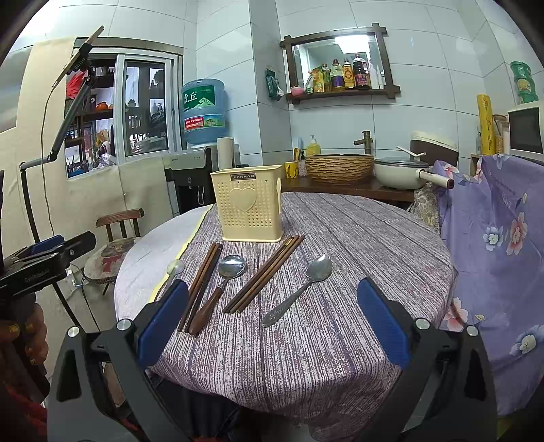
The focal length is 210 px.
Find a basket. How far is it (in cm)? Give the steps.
Pixel: (248, 194)
Opposite edges: (217, 203), (280, 203)
Span in the image = 280 - 217 = 63 px
Real span: about 13.4 cm
Depth = focal length * real span / span in the image = 210 * 13.4 / 63 = 44.7 cm
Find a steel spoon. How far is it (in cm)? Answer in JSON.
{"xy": [320, 269], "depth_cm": 29.9}
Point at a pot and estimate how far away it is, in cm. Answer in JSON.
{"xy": [397, 172], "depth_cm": 75.0}
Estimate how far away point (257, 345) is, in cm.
19.2
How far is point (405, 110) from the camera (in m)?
0.956
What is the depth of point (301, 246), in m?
0.409
